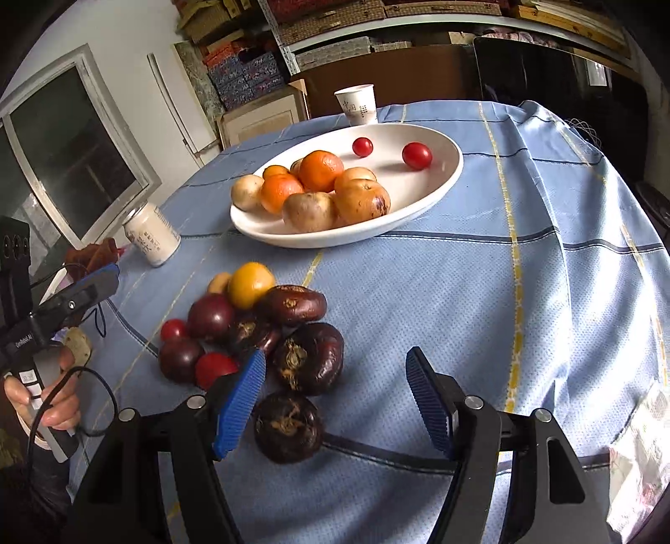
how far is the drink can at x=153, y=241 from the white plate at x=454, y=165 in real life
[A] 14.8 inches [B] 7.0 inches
A
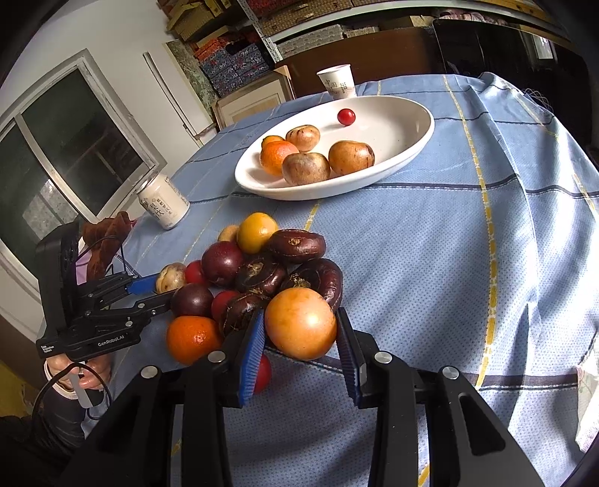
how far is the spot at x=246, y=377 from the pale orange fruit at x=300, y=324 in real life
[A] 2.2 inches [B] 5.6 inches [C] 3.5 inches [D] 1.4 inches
D
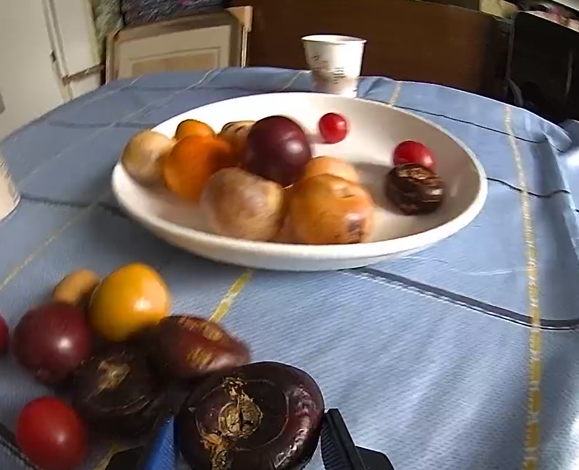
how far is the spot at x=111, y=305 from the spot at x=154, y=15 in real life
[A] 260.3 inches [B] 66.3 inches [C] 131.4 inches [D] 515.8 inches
B
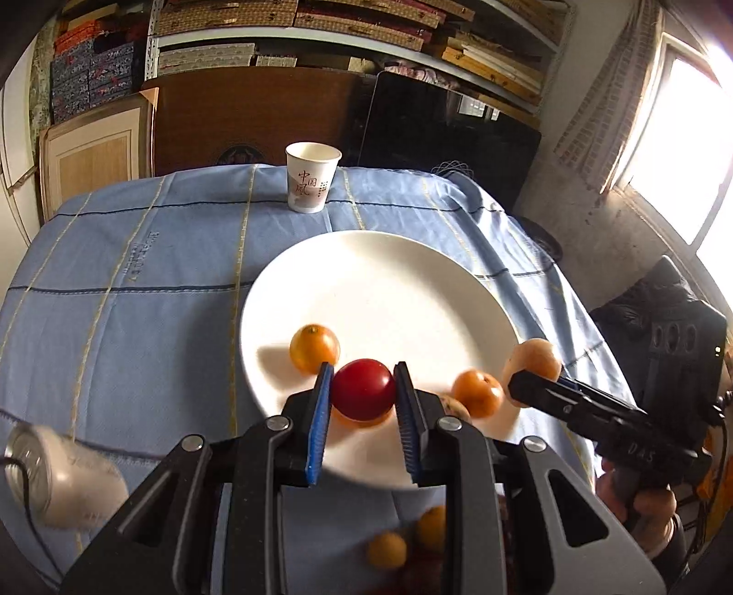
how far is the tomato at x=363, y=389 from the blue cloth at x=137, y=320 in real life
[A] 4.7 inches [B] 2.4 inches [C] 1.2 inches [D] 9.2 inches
D
